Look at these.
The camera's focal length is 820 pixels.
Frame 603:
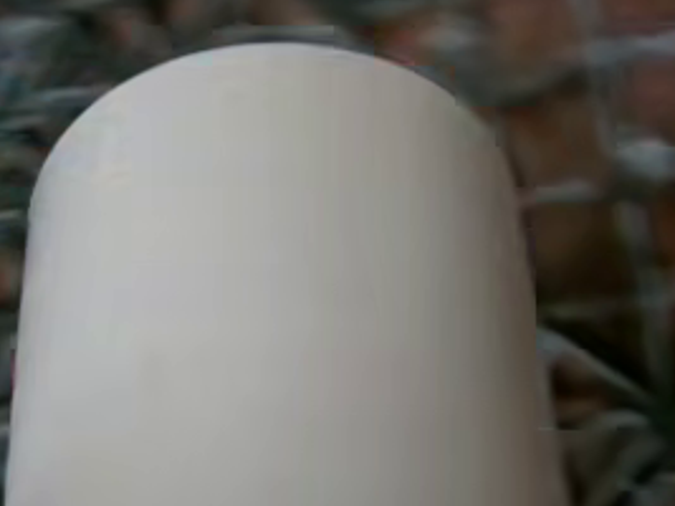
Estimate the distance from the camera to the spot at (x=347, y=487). 7.2 centimeters
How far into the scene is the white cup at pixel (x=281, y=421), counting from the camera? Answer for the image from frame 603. 7.4 centimeters
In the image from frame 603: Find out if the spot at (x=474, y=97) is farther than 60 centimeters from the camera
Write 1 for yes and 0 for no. 0
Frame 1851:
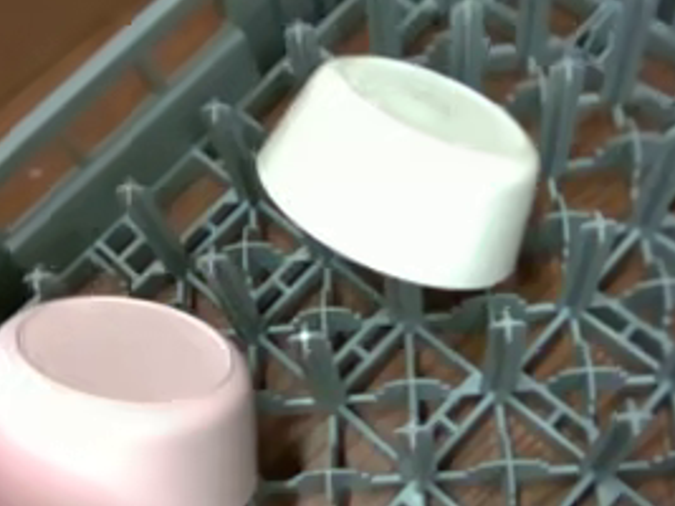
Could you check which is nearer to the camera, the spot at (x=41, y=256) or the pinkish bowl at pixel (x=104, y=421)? the pinkish bowl at pixel (x=104, y=421)
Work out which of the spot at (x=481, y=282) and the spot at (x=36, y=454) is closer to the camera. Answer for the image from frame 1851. the spot at (x=36, y=454)
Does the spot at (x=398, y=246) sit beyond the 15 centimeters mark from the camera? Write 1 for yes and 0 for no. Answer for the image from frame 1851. 1
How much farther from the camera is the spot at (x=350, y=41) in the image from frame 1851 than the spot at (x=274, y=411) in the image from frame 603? 38.8 centimeters
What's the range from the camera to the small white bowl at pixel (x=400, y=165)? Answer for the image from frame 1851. 30.4 centimeters
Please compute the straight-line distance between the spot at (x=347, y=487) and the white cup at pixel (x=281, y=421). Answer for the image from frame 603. 0.8 centimeters
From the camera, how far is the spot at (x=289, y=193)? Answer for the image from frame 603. 8.5 centimeters
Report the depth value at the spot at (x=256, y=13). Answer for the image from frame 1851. 41.9 centimeters
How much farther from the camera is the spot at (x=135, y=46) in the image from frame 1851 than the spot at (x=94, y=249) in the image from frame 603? 28.6 centimeters
